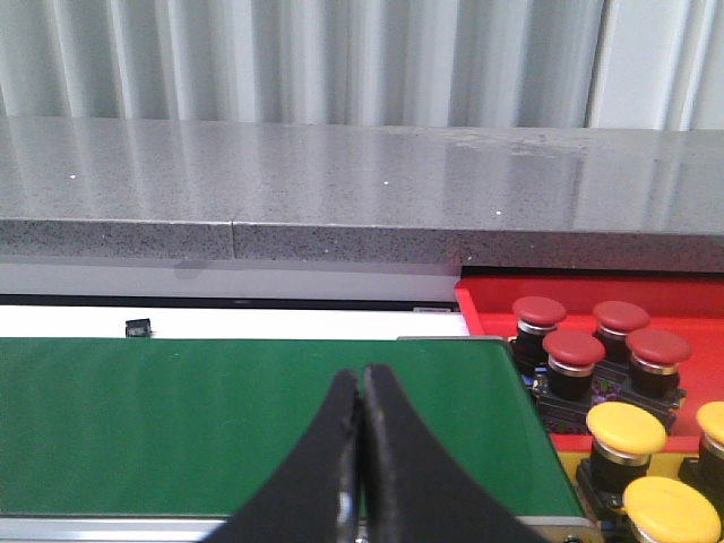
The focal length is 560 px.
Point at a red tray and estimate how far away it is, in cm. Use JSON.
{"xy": [682, 306], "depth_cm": 54.4}
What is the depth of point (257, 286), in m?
0.57
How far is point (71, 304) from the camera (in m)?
0.58
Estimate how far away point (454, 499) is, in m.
0.07
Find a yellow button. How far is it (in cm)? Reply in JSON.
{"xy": [664, 508], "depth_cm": 24.0}
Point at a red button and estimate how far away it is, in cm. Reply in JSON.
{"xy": [571, 347], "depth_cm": 35.8}
